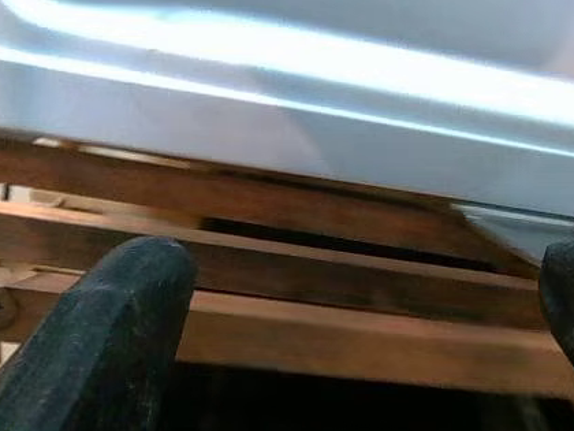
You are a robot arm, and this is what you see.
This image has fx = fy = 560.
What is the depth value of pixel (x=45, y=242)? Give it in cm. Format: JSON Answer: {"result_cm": 19.9}
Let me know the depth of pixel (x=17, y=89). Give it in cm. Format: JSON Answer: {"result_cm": 15.5}
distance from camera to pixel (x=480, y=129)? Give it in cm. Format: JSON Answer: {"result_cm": 16.5}
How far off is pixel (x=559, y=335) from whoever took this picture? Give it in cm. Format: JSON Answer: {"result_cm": 9.3}
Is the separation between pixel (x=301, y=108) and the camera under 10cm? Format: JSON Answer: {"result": false}
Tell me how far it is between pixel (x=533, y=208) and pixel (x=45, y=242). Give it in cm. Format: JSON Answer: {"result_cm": 16.9}
